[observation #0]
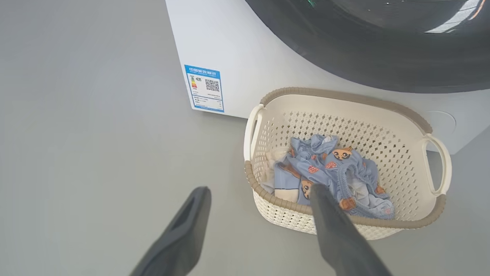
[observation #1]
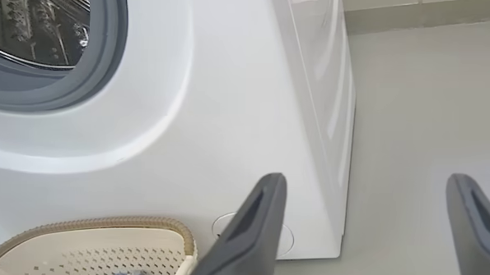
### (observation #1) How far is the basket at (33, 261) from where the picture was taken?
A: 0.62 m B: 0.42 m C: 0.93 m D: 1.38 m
A

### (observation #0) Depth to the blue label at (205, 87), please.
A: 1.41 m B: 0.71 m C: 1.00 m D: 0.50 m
D

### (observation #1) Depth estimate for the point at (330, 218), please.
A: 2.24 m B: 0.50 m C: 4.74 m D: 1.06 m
B

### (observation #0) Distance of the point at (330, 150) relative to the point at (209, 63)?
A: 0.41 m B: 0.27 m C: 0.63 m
B

